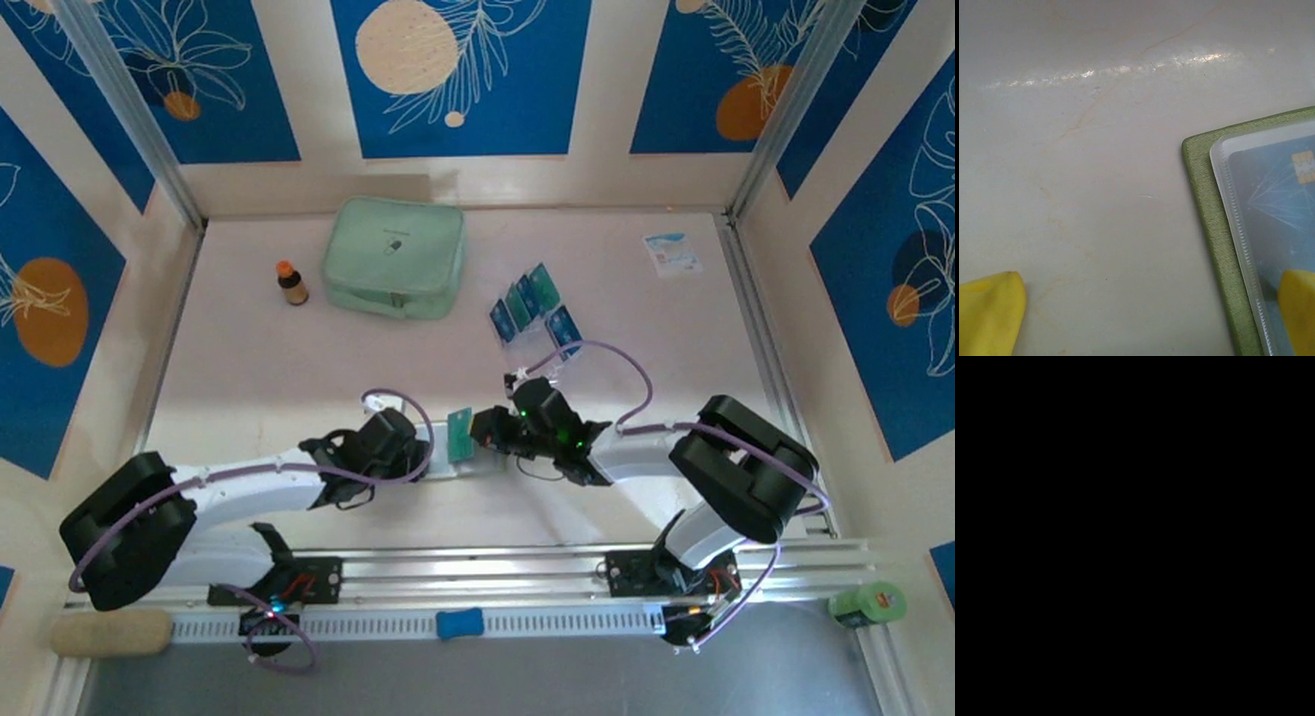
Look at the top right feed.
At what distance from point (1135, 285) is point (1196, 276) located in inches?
0.87

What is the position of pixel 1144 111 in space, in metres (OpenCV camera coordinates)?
(0.003, -0.025, 0.110)

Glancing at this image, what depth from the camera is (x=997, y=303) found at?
3.21 inches

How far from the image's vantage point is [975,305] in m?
0.072

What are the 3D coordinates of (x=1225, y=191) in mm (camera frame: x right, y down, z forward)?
(32, 5, 104)

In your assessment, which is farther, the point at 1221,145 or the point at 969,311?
the point at 1221,145

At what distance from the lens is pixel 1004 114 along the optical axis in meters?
0.107

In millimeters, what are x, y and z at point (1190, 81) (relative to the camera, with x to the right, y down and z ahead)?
(21, -38, 113)

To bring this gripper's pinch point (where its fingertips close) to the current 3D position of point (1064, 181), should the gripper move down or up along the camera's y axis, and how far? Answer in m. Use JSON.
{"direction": "up", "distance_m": 0.034}

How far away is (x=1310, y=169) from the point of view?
10.0 cm

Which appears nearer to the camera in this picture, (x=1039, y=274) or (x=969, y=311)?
(x=969, y=311)

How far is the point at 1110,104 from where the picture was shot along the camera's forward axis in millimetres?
110

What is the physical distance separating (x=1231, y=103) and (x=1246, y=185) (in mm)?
34

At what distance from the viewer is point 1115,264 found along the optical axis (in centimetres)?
10.2

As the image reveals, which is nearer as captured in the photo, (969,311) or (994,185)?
(969,311)

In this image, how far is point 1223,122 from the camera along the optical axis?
0.367ft

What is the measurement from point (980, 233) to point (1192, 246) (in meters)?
0.074

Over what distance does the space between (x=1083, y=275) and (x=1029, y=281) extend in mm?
18

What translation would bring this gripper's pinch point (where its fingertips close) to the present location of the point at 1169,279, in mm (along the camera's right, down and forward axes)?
(7, 1, 9)

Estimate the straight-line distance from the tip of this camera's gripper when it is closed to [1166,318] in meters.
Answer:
0.017

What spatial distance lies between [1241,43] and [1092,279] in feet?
0.356

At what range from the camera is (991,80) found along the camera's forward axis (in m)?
0.108

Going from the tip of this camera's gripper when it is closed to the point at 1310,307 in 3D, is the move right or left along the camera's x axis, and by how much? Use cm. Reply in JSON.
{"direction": "right", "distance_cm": 4.1}

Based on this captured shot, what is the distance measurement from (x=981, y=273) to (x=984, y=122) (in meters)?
0.053

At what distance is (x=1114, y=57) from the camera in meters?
0.113
